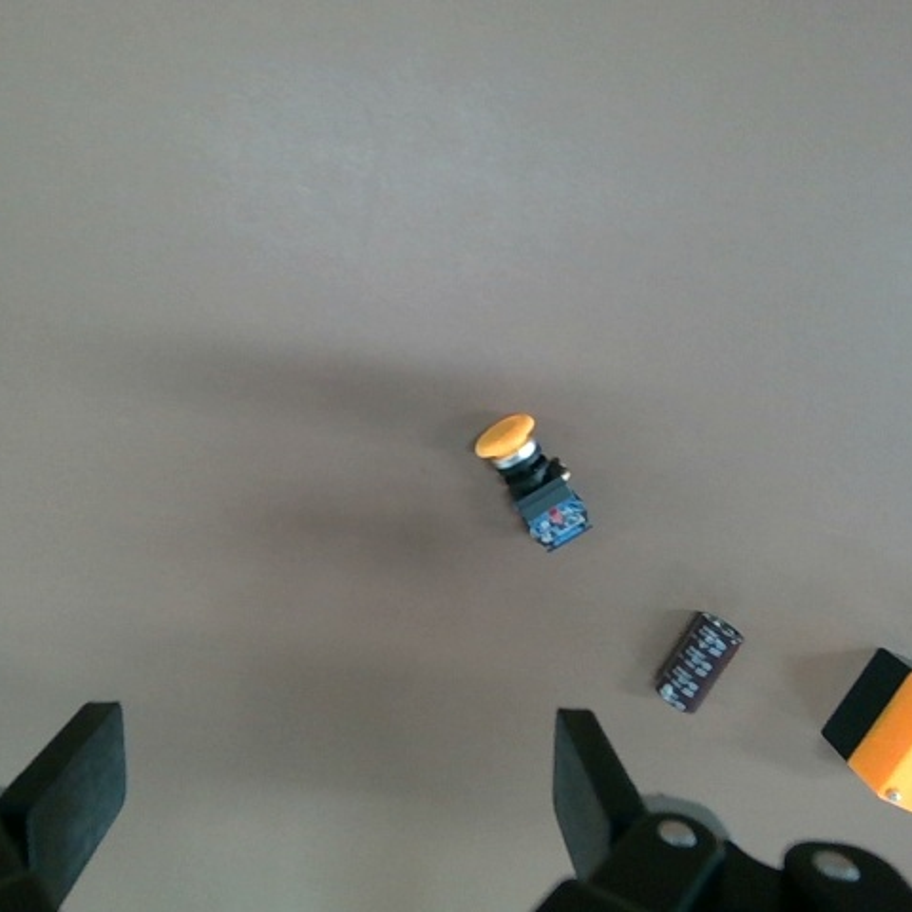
- the small dark cylinder at (696, 660) size along longest axis: 6.5 centimeters
- the orange-capped button at (529, 472) range from camera: 43.6 centimeters
- estimated depth of the small dark cylinder at (696, 660): 47.3 centimeters
